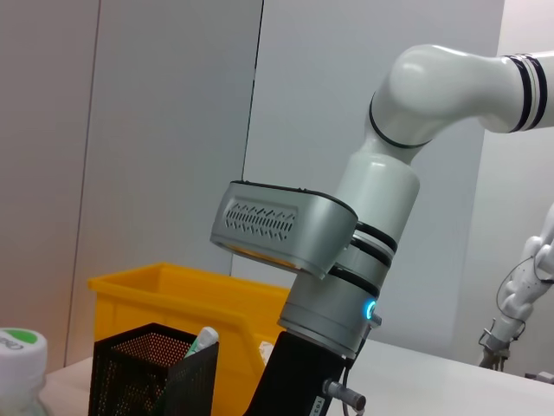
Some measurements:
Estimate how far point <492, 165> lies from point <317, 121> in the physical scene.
1759 mm
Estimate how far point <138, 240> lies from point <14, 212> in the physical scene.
207 mm
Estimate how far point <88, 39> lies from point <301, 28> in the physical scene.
449 mm
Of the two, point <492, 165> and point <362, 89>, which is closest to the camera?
point <362, 89>
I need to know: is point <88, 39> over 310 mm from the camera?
yes
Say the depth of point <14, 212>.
522 mm
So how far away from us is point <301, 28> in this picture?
924 mm
